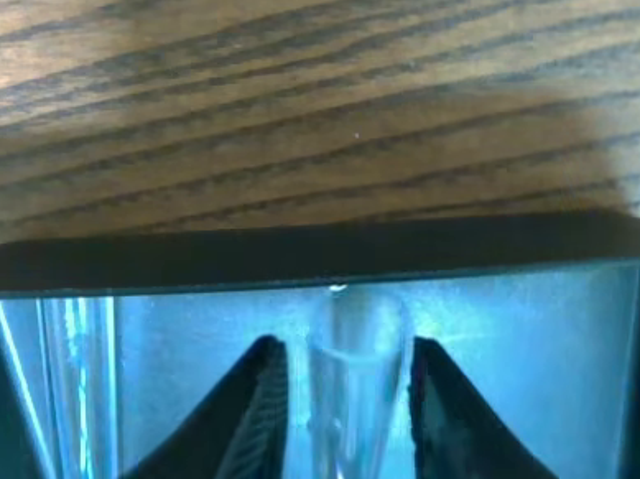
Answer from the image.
The TCP must translate sideways to align with the black tray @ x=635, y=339, by 7.1 cm right.
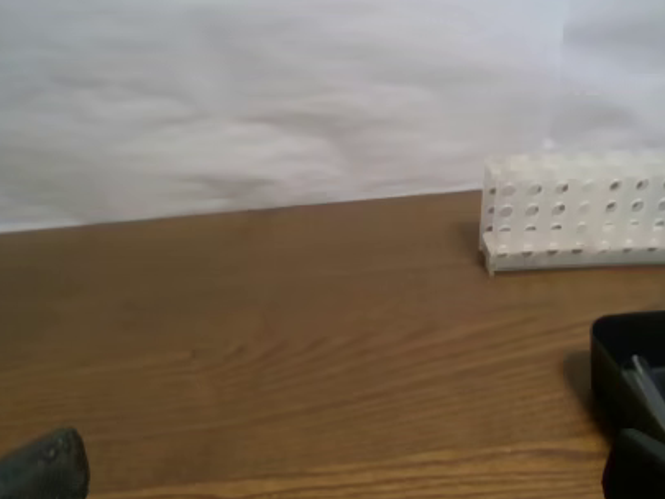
The TCP must translate sideways to align with the translucent white perforated plastic rack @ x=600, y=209, by 20.1 cm right.
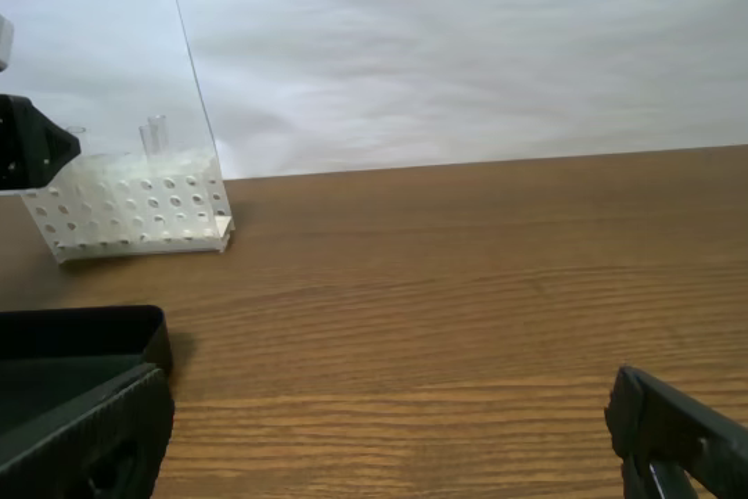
The TCP must translate sideways to align with the translucent white perforated plastic rack @ x=130, y=203, by 26.0 cm left.
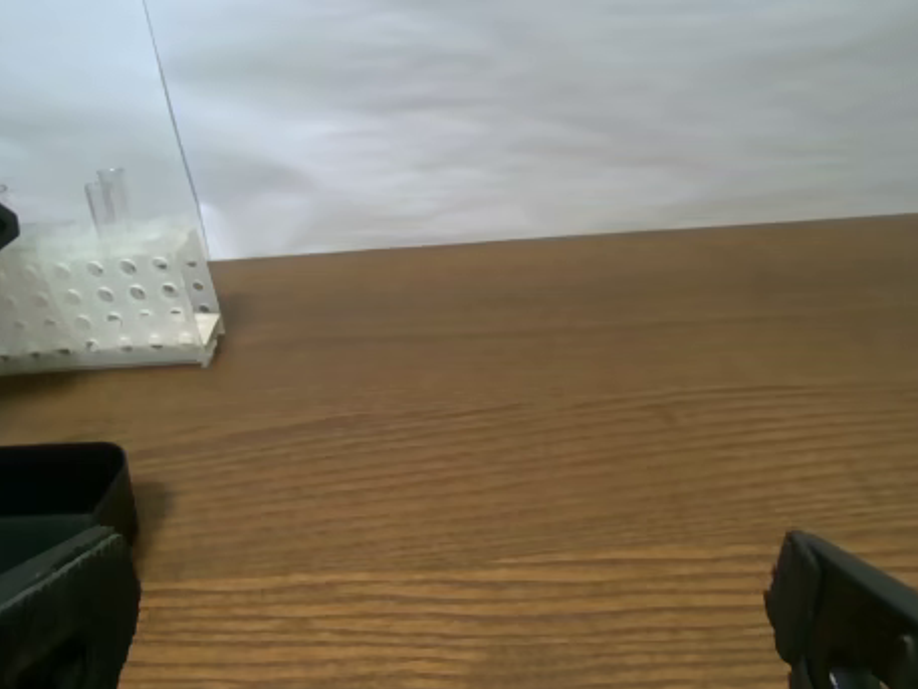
The TCP must translate sideways to align with the translucent white perforated plastic rack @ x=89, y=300, by 25.3 cm left.
